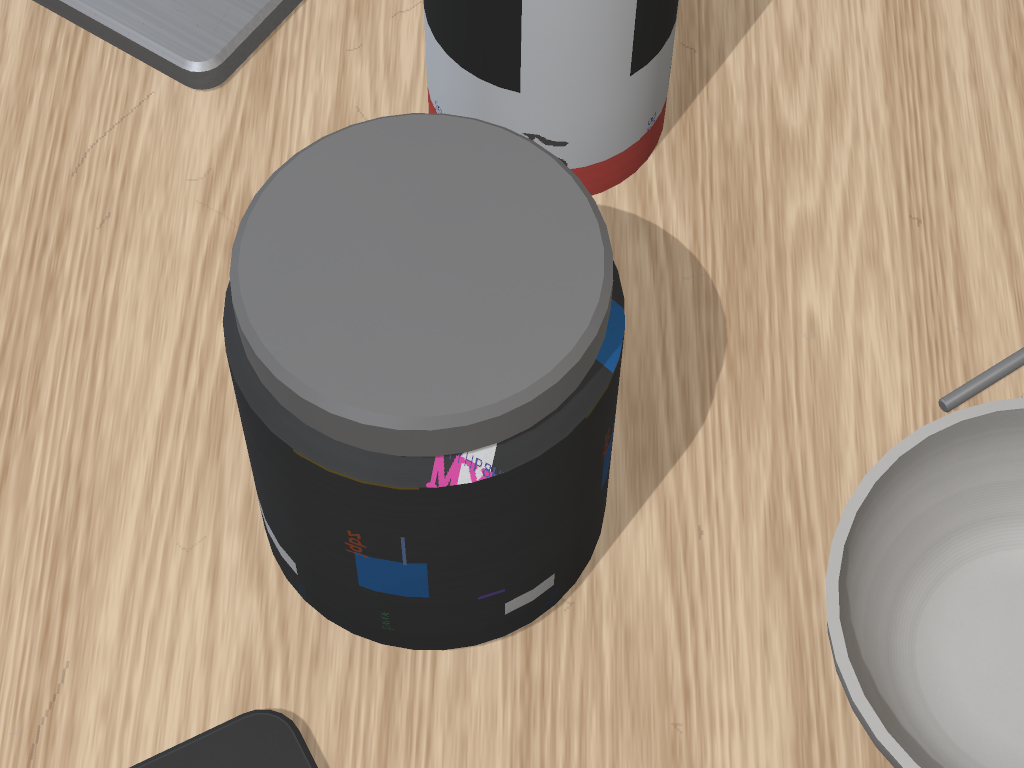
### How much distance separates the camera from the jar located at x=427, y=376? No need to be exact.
Approximately 40 centimeters.

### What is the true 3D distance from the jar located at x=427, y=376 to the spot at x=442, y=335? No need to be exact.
~1 centimeter

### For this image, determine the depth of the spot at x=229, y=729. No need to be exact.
Close to 47 centimeters.

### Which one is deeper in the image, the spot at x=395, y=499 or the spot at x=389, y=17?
The spot at x=389, y=17, I'd say.

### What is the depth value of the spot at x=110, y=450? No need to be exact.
Looks like 52 centimeters.

